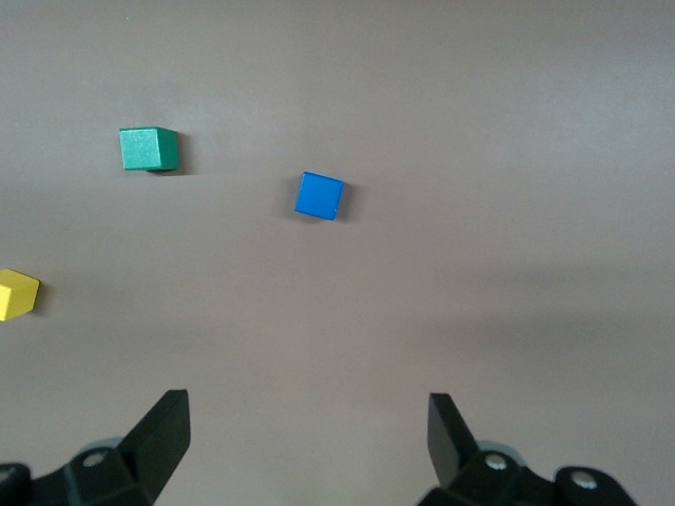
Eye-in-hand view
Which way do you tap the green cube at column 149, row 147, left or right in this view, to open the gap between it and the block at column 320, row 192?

left

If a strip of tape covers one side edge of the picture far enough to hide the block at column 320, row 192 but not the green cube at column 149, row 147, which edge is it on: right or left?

right

